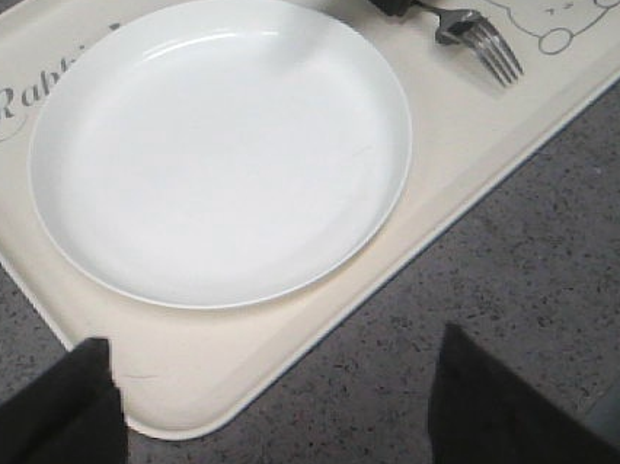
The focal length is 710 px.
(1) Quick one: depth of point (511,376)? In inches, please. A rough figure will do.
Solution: 4 inches
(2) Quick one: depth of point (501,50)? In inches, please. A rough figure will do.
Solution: 15 inches
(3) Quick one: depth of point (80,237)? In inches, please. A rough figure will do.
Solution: 13 inches
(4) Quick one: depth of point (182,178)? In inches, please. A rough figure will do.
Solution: 14 inches
